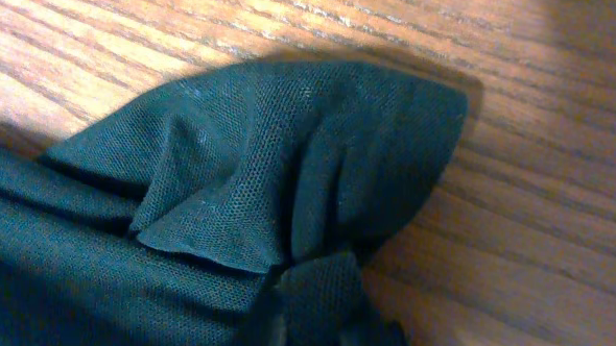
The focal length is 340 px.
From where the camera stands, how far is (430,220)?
9.5 centimetres

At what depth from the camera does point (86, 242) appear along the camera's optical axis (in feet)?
0.369

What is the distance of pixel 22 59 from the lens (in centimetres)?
11.8

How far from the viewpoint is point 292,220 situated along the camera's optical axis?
0.098 meters

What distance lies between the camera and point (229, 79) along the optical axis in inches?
3.83

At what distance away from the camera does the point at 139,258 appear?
0.361 feet

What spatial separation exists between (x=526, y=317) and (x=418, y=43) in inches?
3.19

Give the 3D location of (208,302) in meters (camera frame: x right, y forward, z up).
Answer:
(-0.031, 0.108, -0.041)

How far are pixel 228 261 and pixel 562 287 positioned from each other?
94 millimetres

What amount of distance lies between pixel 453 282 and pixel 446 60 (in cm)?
6.2

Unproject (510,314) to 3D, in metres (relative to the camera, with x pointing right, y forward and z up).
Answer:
(0.056, 0.093, -0.039)

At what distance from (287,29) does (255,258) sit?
68 millimetres

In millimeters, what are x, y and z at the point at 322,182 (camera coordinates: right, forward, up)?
(4, 94, -3)

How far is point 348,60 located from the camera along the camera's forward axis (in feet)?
0.311

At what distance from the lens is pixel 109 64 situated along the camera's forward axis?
11.1cm

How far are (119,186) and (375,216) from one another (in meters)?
0.084

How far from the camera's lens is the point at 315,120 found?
0.092 metres

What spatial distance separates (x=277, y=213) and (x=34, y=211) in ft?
0.289

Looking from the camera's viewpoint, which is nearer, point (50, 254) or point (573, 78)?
point (573, 78)

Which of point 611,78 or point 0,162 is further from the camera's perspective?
point 0,162

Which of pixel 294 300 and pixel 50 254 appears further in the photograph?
pixel 50 254
